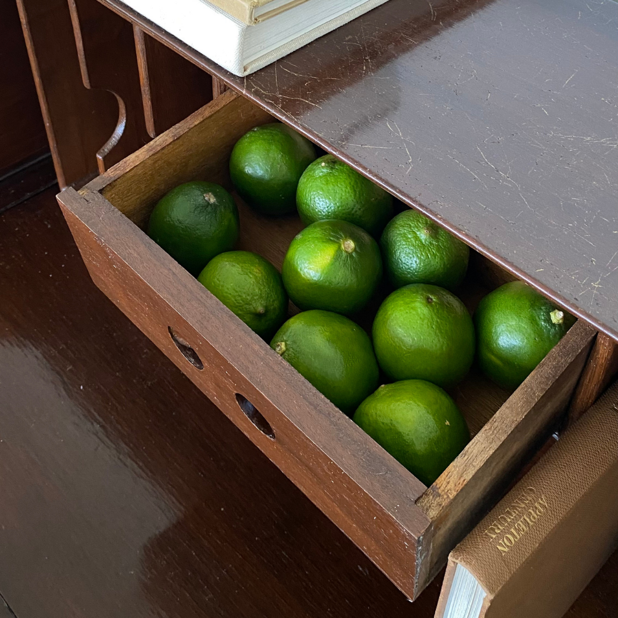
<question>So which is larger, the open wooden drawer or else the drawer finger hole at (254, 416)? Tell me briefly.</question>
<answer>Larger one: the open wooden drawer.</answer>
<question>I'd like the distance from the camera to the drawer finger hole at (254, 416). [cm] No need to be exact. Tell me briefly.</question>
<answer>Looks like 55 centimetres.</answer>
<question>distance the drawer finger hole at (254, 416) and the green lime at (415, 426)
[cm] No need to be exact. Tell me briefly.</question>
<answer>9 centimetres or so.</answer>
